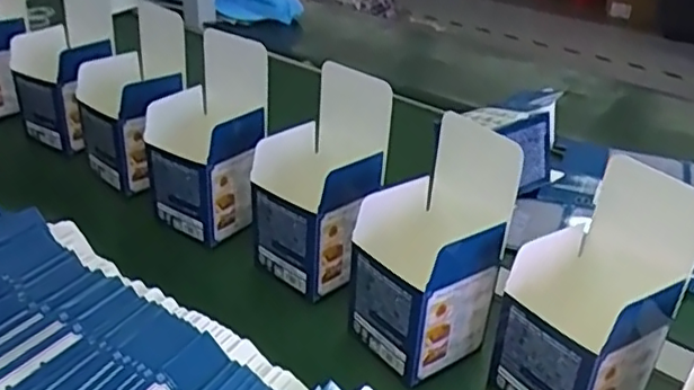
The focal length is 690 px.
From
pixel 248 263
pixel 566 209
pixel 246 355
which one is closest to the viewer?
pixel 246 355

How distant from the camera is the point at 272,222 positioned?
60.7 centimetres

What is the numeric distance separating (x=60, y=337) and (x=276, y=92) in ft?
1.13

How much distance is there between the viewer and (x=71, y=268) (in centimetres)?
42.3

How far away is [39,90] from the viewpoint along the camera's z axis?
0.76m

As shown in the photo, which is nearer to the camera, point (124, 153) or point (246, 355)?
point (246, 355)

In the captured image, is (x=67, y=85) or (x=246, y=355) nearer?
(x=246, y=355)

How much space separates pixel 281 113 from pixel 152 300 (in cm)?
29.3

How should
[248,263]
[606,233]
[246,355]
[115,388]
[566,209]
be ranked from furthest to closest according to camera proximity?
[566,209] → [248,263] → [606,233] → [246,355] → [115,388]

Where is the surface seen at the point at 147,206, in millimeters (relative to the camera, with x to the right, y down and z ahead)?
(-208, 12, 717)

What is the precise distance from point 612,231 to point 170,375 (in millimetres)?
321

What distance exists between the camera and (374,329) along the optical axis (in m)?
0.55

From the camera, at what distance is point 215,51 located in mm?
678

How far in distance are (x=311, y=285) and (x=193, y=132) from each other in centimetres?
21.8

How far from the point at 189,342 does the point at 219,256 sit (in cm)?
27.1

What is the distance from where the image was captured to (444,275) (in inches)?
19.40

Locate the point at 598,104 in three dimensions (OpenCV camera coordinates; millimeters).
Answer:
(380, -137, 1042)

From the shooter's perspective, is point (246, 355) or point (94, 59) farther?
point (94, 59)

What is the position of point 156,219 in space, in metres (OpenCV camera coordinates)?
(-0.195, 0.025, 0.707)

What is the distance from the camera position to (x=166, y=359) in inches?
15.54

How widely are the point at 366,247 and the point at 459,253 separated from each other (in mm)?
87

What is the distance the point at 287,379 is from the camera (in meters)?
0.42

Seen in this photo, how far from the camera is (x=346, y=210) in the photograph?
1.936ft
